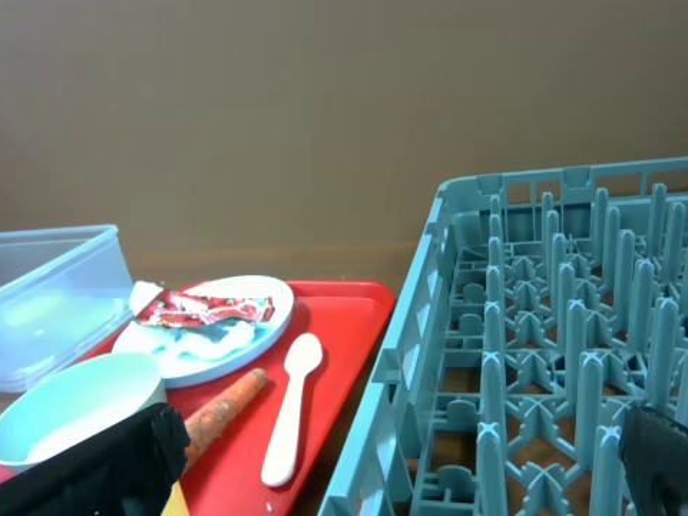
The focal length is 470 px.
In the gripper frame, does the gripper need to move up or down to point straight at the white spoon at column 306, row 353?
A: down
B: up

A: down

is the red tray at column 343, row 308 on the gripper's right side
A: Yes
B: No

B: No

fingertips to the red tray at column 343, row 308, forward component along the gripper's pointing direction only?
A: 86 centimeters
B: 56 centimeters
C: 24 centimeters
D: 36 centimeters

D: 36 centimeters

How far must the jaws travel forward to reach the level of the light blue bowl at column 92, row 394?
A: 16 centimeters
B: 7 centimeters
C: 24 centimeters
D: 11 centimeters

C: 24 centimeters

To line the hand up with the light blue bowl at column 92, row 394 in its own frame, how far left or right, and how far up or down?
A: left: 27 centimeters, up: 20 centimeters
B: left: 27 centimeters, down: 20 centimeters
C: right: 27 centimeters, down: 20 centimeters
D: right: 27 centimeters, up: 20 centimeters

B: left: 27 centimeters, down: 20 centimeters

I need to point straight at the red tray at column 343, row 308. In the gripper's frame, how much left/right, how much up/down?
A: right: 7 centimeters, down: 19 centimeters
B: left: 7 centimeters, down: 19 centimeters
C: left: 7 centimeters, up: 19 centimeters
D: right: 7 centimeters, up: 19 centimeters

B: left: 7 centimeters, down: 19 centimeters

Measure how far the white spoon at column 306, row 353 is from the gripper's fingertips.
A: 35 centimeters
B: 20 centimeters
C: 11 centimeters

A: 35 centimeters

